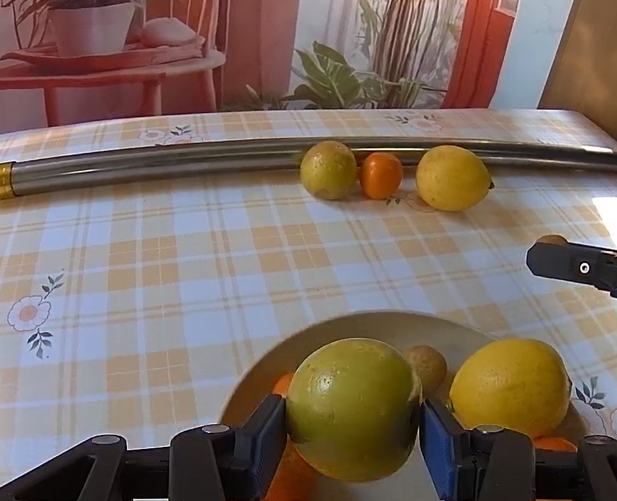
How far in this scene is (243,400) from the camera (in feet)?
0.835

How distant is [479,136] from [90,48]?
681mm

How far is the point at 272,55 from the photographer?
87.7 cm

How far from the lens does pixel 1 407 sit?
25.8cm

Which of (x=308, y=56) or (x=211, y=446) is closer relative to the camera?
(x=211, y=446)

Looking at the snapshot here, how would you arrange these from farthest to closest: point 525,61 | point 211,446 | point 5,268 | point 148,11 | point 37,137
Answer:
point 525,61, point 148,11, point 37,137, point 5,268, point 211,446

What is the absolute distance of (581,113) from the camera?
2.496 ft

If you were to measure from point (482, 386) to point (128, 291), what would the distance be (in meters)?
0.247

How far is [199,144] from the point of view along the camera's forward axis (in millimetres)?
451

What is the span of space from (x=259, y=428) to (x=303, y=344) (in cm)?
17.6

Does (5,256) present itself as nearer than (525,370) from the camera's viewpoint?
No

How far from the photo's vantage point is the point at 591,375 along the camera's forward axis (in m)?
0.320

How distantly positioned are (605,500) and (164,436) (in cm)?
24.8

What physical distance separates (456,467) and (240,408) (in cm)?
17.3

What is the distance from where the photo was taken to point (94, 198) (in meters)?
0.423

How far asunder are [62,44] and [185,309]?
0.713m

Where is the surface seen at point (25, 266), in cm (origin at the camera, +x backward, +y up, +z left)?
(-35.3, -0.9, 22.6)

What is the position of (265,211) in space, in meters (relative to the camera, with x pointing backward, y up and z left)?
(-0.430, 0.034, 0.038)

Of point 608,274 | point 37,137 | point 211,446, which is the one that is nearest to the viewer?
point 211,446

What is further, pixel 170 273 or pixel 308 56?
pixel 308 56

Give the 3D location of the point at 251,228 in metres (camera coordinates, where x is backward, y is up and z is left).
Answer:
(-0.410, 0.019, 0.047)

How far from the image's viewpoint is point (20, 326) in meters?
0.308

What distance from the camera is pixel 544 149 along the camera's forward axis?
0.537 meters
